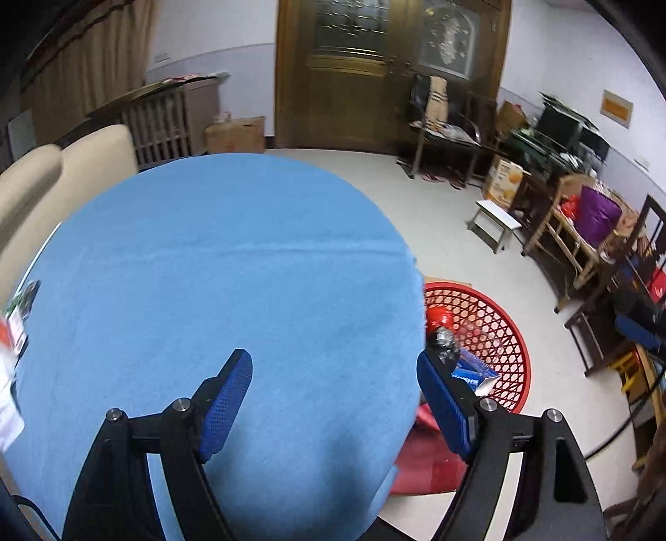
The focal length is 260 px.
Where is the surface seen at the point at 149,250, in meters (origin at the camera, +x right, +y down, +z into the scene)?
(-0.291, -0.056, 0.330)

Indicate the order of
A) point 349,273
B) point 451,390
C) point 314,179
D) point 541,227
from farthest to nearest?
point 541,227 > point 314,179 > point 349,273 > point 451,390

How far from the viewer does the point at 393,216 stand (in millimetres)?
1547

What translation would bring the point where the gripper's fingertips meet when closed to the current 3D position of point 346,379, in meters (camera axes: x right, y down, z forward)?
(0.014, 0.053, 0.099)

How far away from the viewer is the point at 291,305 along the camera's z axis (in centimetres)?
28.4

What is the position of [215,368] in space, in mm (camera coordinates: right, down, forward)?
(-114, 81, 225)

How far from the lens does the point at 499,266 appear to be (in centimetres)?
131.1

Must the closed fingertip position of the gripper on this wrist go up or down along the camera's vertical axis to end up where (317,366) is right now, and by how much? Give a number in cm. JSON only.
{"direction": "down", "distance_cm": 4.2}

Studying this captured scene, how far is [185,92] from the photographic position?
1.218m

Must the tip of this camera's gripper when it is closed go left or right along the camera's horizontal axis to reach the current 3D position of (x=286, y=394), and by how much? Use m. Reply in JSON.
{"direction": "left", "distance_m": 0.041}

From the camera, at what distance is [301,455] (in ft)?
0.587

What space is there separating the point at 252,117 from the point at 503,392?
2587 millimetres

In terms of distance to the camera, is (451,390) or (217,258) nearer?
(451,390)

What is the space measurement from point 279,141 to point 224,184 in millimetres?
2154

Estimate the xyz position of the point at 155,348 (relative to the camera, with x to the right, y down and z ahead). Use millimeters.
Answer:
(-195, 69, 228)

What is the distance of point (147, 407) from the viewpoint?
0.183 metres

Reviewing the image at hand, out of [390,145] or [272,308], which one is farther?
[390,145]

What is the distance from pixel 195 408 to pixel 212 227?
14.54 inches

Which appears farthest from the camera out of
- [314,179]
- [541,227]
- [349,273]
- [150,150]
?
[150,150]

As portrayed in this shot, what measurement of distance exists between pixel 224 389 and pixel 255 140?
2304 millimetres

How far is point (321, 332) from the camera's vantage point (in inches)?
10.36

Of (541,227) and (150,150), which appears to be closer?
(541,227)

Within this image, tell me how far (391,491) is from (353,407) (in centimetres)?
22.1

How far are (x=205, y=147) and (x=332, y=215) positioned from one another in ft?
6.746

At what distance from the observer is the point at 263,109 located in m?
1.958

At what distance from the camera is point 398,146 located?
7.654 feet

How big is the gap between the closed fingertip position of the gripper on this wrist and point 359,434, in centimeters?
11.7
